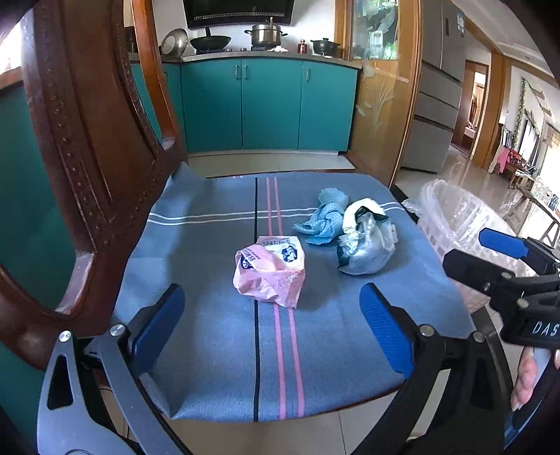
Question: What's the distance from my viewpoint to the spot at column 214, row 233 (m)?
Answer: Approximately 0.295 m

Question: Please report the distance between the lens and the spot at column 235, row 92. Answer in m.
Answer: Approximately 1.260 m

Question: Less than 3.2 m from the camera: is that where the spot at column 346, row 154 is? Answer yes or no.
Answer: Yes

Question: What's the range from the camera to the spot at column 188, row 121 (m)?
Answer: Approximately 1.346 m

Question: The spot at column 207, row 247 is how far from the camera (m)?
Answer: Approximately 0.275 m

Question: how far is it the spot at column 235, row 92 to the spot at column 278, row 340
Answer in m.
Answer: Approximately 1.504 m

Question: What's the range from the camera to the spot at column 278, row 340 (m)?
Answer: Approximately 0.182 m

